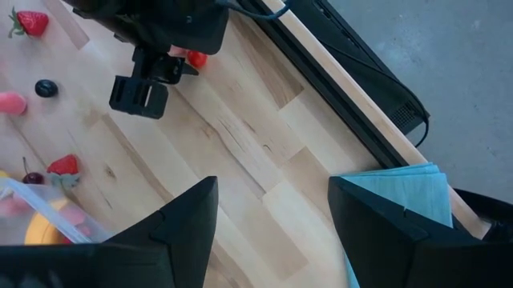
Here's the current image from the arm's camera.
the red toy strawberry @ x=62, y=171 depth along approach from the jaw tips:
20.5 cm
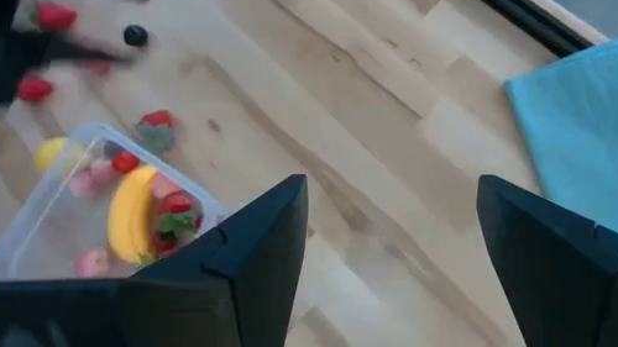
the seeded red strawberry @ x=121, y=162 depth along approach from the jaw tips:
27.1 cm
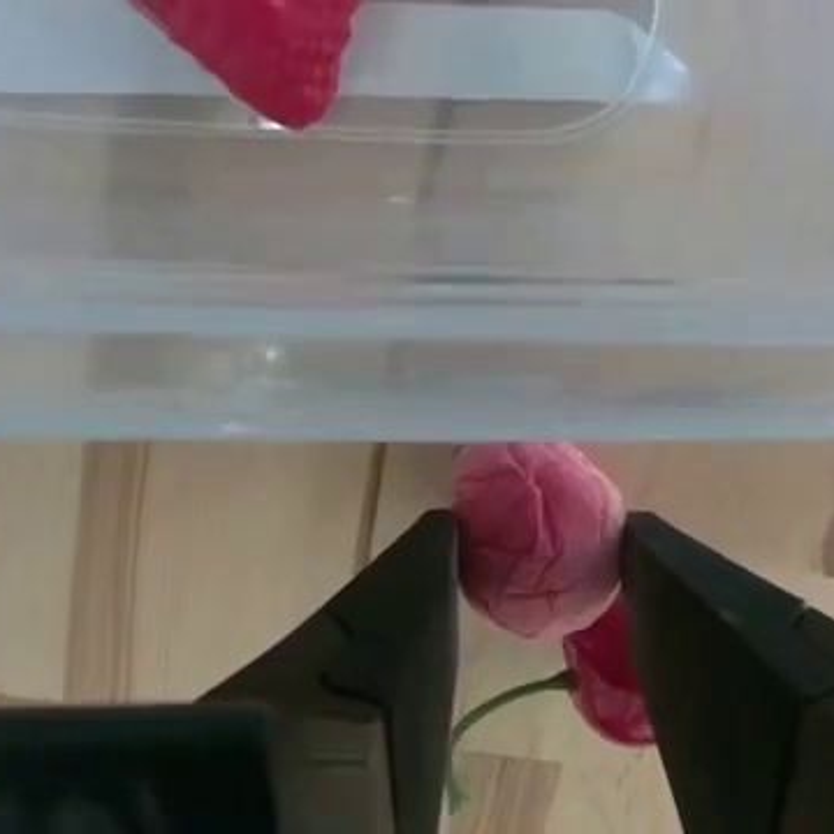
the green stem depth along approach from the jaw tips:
0.9 cm
